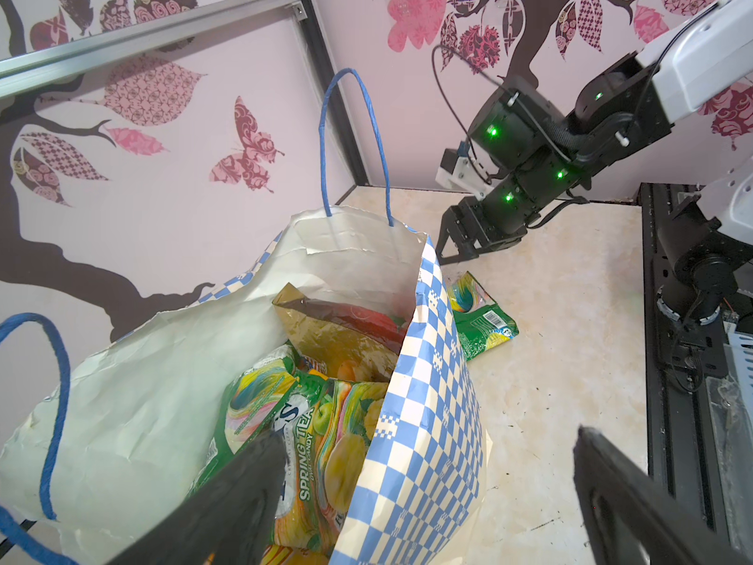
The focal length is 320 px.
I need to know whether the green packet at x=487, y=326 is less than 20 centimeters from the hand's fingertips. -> No
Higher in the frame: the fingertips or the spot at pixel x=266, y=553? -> The fingertips
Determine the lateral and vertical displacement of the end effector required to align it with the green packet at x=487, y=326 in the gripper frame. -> Right 9.5 centimeters, down 19.5 centimeters
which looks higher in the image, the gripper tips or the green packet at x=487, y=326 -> The green packet at x=487, y=326
